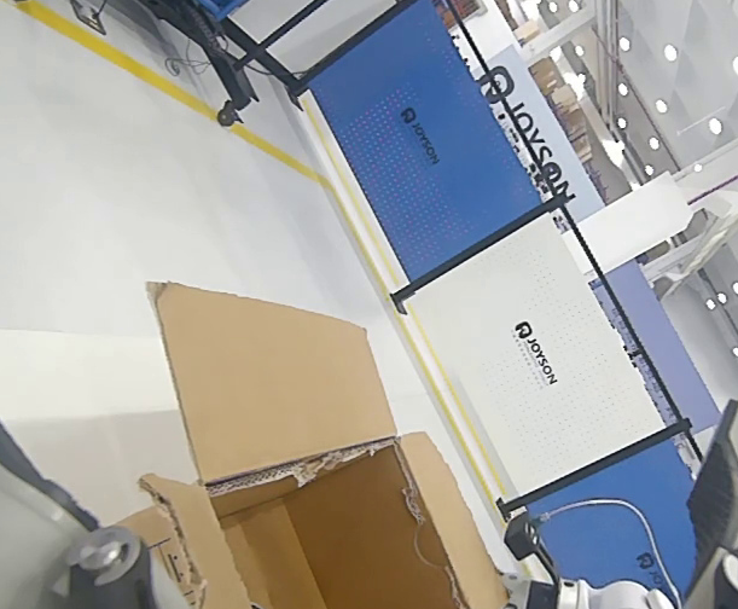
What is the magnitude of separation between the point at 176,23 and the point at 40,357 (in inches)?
94.90

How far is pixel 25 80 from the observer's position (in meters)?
1.727

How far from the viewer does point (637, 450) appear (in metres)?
2.925

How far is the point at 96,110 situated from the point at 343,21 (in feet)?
6.875

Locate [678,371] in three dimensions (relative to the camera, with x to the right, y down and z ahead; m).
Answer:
(2.905, 0.604, 5.100)

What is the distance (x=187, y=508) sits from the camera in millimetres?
316

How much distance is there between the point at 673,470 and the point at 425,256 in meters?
1.853

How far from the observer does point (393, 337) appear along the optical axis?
3234 mm

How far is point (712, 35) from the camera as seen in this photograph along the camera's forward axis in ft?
18.565

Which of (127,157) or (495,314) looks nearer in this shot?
(127,157)

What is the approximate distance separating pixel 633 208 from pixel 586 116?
160.9 cm

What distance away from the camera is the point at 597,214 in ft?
18.663

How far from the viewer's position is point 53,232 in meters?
1.490

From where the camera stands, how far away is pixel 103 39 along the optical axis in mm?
2216

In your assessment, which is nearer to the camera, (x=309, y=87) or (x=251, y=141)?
(x=251, y=141)

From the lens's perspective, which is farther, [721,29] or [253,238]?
[721,29]

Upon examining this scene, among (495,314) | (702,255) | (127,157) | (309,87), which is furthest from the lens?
(702,255)

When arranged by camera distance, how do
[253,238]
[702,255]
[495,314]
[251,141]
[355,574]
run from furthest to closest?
[702,255]
[495,314]
[251,141]
[253,238]
[355,574]

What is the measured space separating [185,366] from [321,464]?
17.6 centimetres

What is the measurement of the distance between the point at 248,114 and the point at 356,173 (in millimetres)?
813

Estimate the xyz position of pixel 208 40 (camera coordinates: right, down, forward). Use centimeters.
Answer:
(-65.1, -107.5, 261.1)

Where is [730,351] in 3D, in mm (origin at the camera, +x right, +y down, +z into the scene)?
(4560, 541, 6773)

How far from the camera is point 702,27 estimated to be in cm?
572.1
